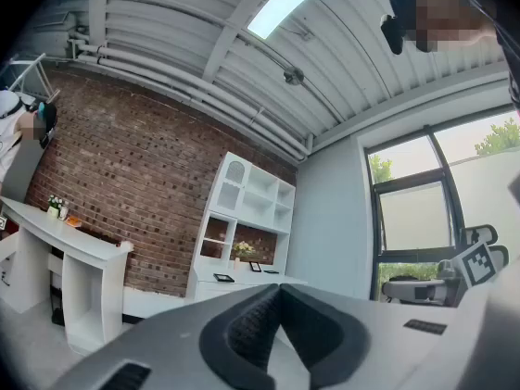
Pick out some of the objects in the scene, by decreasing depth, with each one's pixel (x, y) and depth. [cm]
1. potted plant: [241, 249], 140.6 cm
2. white shelf cabinet: [242, 192], 136.4 cm

